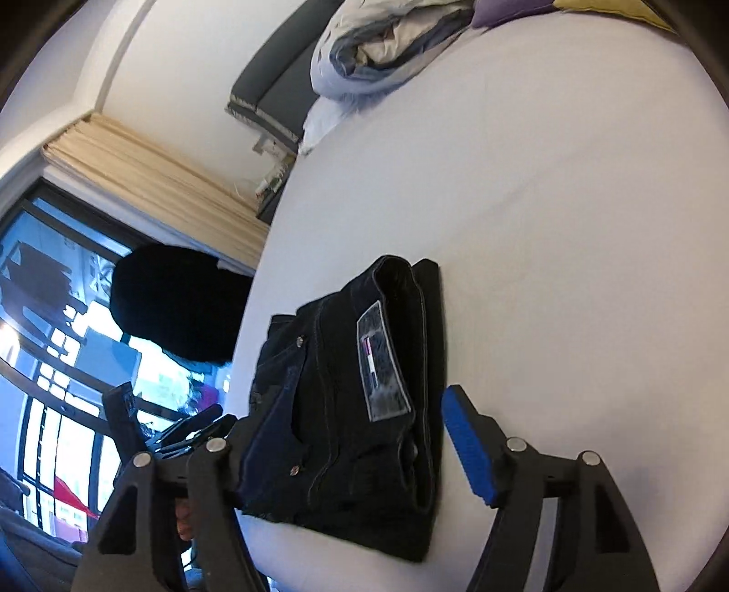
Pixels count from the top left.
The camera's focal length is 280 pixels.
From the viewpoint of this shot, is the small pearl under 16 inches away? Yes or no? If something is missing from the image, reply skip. skip
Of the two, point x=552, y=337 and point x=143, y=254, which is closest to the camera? point x=552, y=337
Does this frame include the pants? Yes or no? yes
